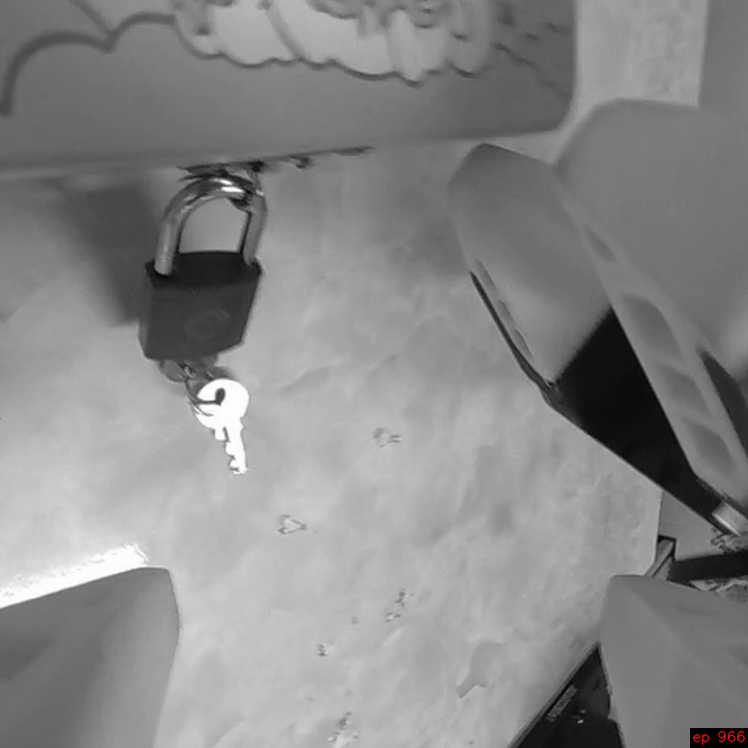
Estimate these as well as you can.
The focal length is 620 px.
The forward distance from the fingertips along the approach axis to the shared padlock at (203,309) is 5.8 centimeters.
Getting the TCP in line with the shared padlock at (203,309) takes 4.1 centimeters to the left and 2.7 centimeters up.
